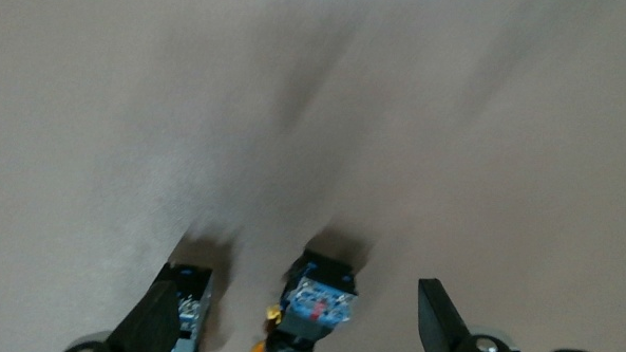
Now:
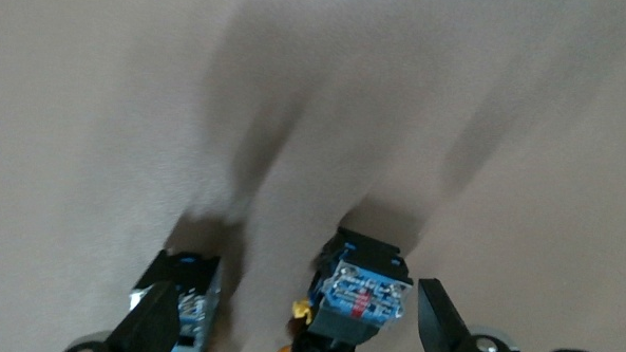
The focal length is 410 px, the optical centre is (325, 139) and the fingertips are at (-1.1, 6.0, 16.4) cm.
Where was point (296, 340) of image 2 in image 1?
[269, 336]
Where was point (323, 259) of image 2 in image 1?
[291, 274]
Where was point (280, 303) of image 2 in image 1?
[257, 307]
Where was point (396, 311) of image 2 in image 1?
[345, 315]
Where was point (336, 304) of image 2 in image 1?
[299, 309]
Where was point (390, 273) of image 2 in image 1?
[341, 287]
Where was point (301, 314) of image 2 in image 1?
[273, 316]
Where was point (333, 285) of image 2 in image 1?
[296, 295]
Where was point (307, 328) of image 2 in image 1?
[277, 327]
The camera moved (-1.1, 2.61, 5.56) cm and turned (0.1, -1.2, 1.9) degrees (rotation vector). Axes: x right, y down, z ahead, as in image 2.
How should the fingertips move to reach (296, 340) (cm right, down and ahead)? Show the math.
Same point in image 1: (269, 336)
Lens distortion: small
With the camera's turn undone = (269, 336) rotated by (-0.1, 1.2, -1.9) degrees = (284, 338)
Parallax in x = 284 - 296 = -12 px
Pixels from centre = 284 - 325 = -41 px
Depth = (focal length * move right - pixels from centre * move ahead) / parallax = (410 * (-1.1) - (-41) * 5.56) / (-12) = (-451 - (-227.96)) / (-12) = -223.04 / (-12) = 18.6 cm
Right of the camera = (x - centre x) * depth / focal length = (296 - 325) * 18.6 / 410 = -1.3 cm
Down from the camera = (y - centre y) * depth / focal length = (340 - 139) * 18.6 / 410 = 9.1 cm
Offset = (right, down, depth) - fingertips = (-1.3, 9.1, 18.6) - (-1.1, 6.0, 16.4) = (-0.2, 3.1, 2.2) cm
Would the fingertips close on that exact spot? no
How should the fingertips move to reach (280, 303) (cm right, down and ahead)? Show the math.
Same point in image 1: (257, 307)
Lens distortion: small
With the camera's turn undone = (257, 307) rotated by (-0.1, 1.2, -1.9) degrees = (271, 309)
Parallax in x = 271 - 280 = -9 px, too small to triangulate
Depth ≈ 20.9 cm
Right of the camera = (x - centre x) * depth / focal length = (280 - 325) * 20.9 / 410 = -2.3 cm
Down from the camera = (y - centre y) * depth / focal length = (303 - 139) * 20.9 / 410 = 8.4 cm
Offset = (right, down, depth) - fingertips = (-2.3, 8.4, 20.9) - (-1.1, 6.0, 16.4) = (-1.2, 2.4, 4.5) cm
Would the fingertips close on that exact spot? no
